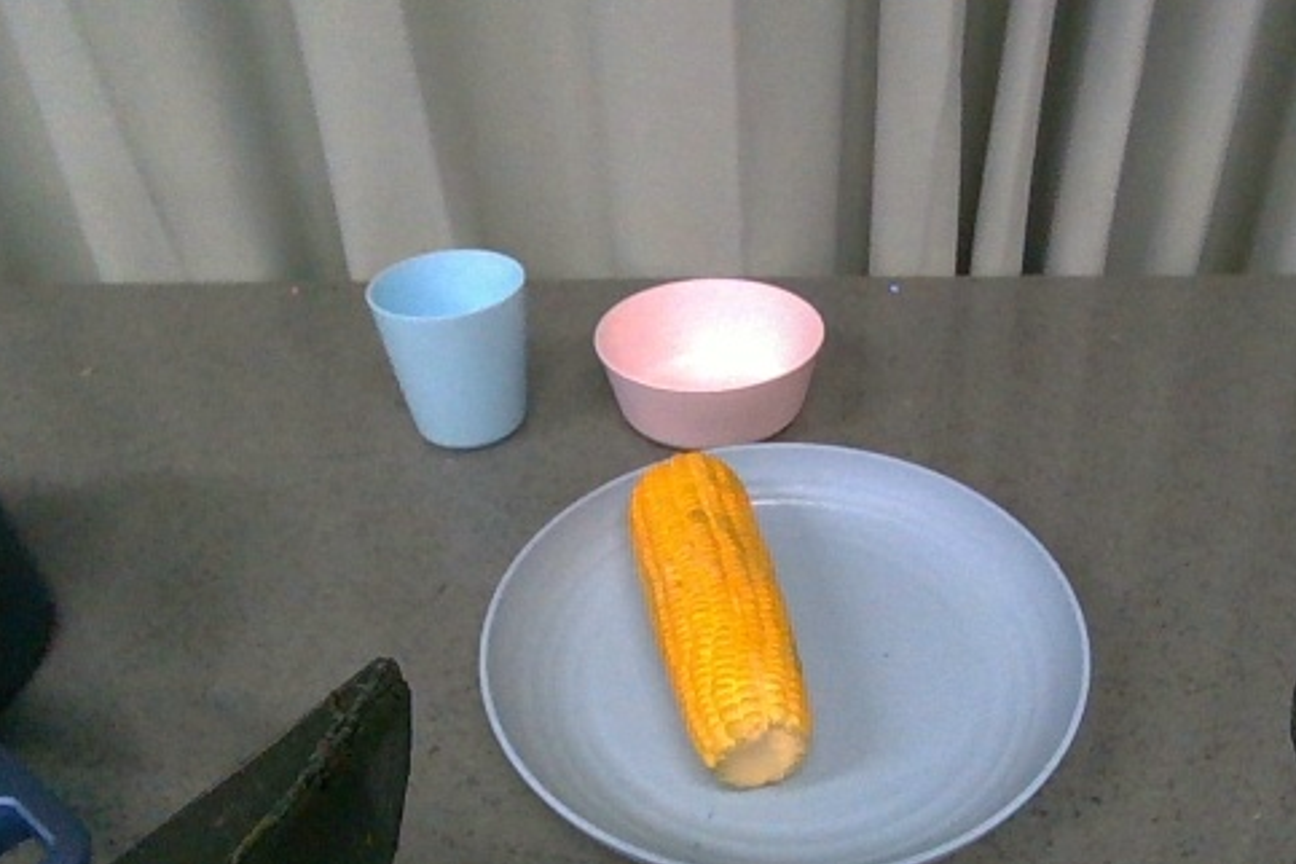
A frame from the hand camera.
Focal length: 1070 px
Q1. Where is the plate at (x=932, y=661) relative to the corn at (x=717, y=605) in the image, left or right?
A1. right

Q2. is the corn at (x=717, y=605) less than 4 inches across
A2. Yes.

